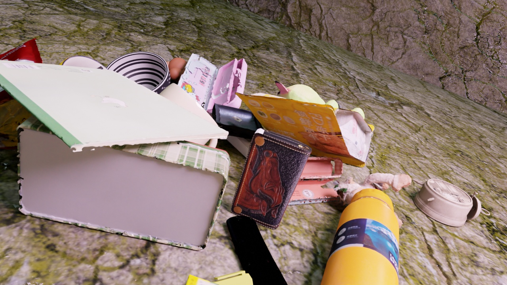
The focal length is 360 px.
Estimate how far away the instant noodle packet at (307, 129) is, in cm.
59.6
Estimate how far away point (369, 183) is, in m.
0.530
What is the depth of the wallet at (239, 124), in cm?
67.0
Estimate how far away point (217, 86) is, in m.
0.764
